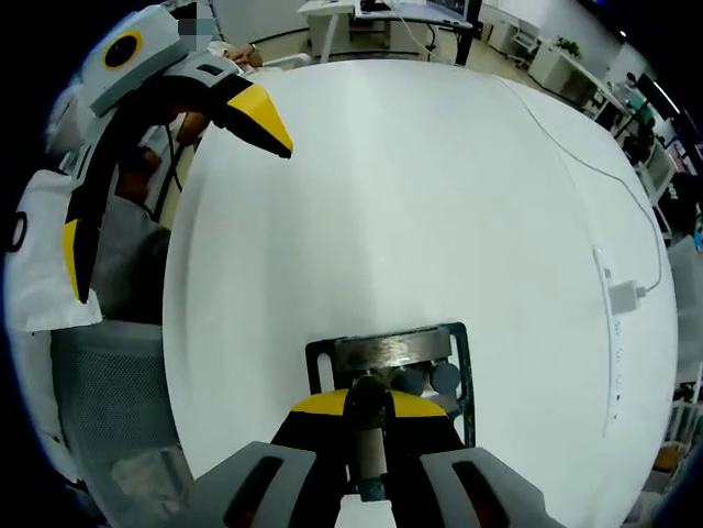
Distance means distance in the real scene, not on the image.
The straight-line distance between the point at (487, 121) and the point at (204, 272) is 16.9 inches.
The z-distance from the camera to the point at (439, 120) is 10.0 inches.
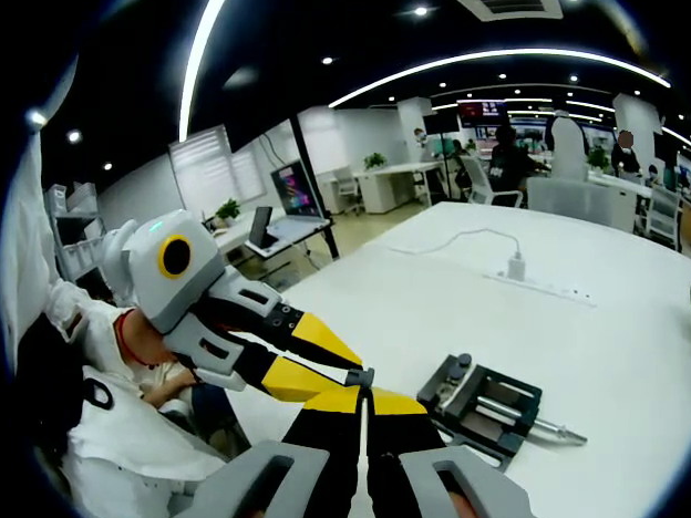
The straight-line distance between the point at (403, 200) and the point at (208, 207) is 142.5 inches.
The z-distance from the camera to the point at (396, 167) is 156.9 inches.
